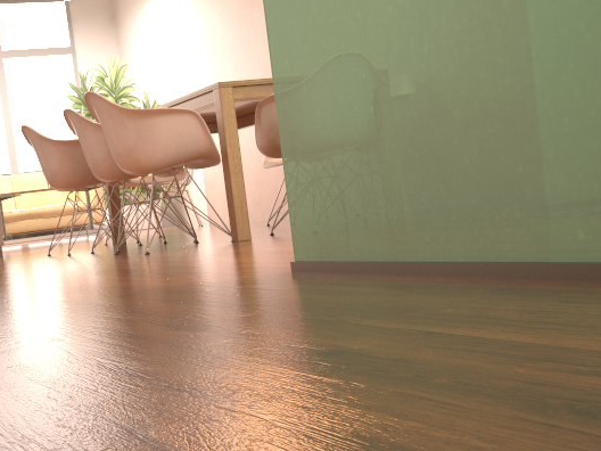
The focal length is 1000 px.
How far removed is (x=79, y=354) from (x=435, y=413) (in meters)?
0.81

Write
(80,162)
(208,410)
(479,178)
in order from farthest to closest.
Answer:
(80,162)
(479,178)
(208,410)

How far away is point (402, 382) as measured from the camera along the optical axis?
106 cm

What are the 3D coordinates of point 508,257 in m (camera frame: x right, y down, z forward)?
(0.40, 0.06, 1.97)

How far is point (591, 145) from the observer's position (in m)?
1.75

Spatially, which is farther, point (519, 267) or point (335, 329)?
point (519, 267)

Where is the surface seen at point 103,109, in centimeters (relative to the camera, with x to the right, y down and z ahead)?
(-101, -59, 510)

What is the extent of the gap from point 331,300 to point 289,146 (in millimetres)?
832

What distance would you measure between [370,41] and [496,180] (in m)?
0.50

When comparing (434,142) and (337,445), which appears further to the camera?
(434,142)

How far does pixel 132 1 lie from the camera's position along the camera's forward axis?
503 inches

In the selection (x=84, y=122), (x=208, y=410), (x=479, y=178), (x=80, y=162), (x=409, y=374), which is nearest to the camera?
(x=208, y=410)

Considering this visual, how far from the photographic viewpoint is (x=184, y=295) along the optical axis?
2.39 m

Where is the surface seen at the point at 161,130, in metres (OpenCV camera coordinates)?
(-0.70, -0.48, 5.04)

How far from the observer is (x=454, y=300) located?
1705 millimetres

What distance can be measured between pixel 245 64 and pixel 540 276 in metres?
6.96

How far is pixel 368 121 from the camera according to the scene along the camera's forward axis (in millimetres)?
2333

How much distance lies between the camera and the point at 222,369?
1.27 metres

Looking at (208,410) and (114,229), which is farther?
(114,229)

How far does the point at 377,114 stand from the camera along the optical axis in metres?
2.30

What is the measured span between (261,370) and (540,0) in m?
0.94

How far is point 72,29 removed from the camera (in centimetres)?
1316

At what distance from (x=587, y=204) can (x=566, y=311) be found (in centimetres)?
39
